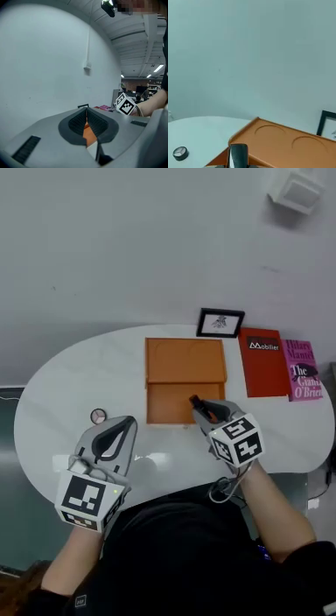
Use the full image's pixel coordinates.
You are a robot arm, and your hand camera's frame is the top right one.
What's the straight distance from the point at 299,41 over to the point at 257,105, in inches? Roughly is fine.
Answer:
11 inches
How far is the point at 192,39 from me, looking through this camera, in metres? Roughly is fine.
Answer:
0.60 metres
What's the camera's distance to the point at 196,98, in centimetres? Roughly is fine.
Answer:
73 centimetres
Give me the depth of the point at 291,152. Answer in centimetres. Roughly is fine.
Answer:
21 centimetres
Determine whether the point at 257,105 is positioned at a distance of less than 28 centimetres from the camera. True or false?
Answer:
False
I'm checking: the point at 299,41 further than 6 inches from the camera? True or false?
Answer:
True
